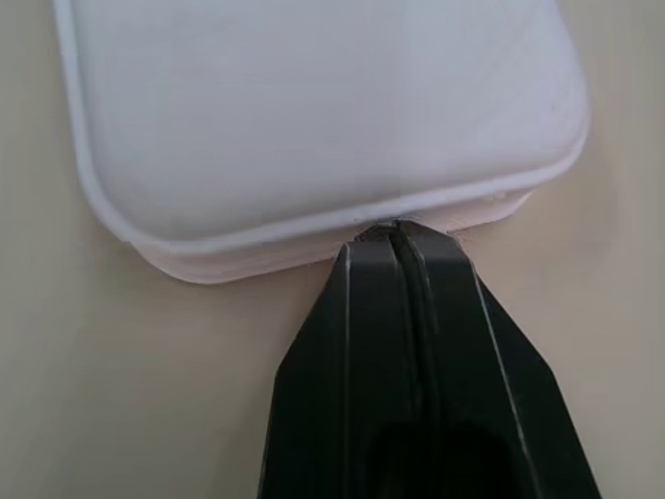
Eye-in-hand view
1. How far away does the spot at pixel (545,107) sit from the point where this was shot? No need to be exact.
About 9 centimeters from the camera.
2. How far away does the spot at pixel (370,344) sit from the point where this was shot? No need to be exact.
About 6 centimeters from the camera.
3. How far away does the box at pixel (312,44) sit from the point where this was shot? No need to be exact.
About 9 centimeters from the camera.
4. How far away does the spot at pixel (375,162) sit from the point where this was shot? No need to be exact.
About 9 centimeters from the camera.
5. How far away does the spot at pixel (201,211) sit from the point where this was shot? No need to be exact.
About 8 centimeters from the camera.
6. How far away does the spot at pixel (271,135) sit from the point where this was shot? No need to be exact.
About 9 centimeters from the camera.
